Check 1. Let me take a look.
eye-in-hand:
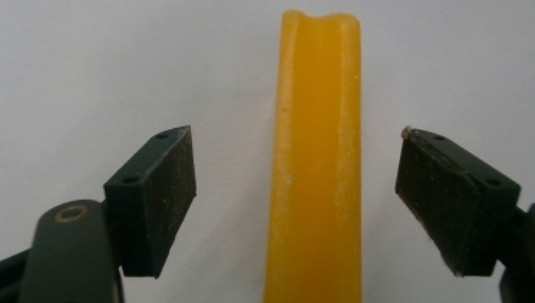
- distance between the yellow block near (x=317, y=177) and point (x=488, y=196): 4.7 centimetres
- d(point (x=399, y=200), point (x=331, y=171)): 8.1 centimetres
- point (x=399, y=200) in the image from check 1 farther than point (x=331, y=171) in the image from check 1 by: 6.1 centimetres
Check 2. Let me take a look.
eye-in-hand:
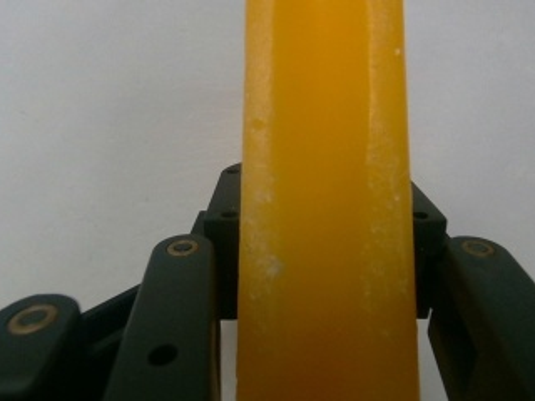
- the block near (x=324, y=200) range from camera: 7.2 centimetres
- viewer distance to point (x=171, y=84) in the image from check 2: 13.7 centimetres
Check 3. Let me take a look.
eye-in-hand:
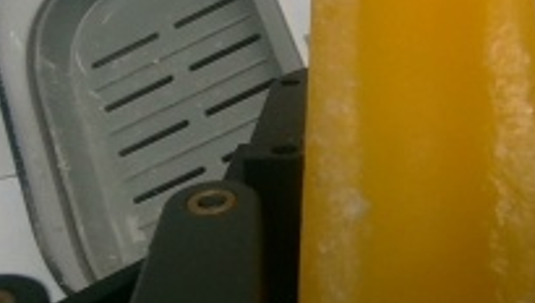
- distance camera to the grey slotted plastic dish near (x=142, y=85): 19.6 centimetres
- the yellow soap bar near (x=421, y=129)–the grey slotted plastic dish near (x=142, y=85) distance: 13.8 centimetres
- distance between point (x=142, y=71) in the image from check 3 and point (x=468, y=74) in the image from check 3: 14.1 centimetres
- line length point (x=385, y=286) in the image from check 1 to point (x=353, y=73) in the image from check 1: 10.8 centimetres
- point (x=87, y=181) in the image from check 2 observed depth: 13.3 centimetres
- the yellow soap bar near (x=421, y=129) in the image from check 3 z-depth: 7.2 centimetres
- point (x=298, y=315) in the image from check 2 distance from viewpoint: 6.9 centimetres
